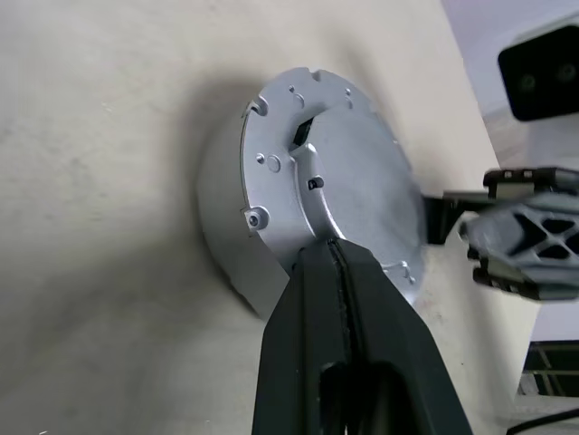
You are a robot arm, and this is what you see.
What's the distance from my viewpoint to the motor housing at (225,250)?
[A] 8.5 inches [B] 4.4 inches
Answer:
[B]
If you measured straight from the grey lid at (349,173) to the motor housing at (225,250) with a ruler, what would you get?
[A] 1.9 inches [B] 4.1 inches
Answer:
[A]
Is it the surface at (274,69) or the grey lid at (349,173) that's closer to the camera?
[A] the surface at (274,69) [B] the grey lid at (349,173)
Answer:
[B]
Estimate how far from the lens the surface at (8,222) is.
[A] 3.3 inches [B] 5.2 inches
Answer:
[A]
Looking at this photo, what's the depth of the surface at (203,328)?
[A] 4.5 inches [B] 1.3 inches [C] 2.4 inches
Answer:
[A]
